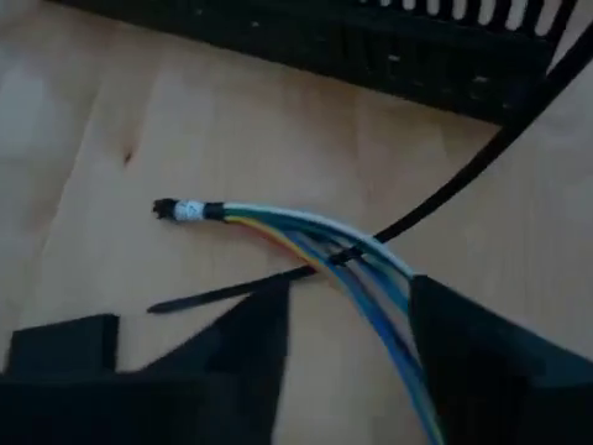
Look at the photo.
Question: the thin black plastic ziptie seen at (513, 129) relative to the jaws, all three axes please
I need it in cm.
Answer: right by 8.5, up by 3.1 and forward by 9.9

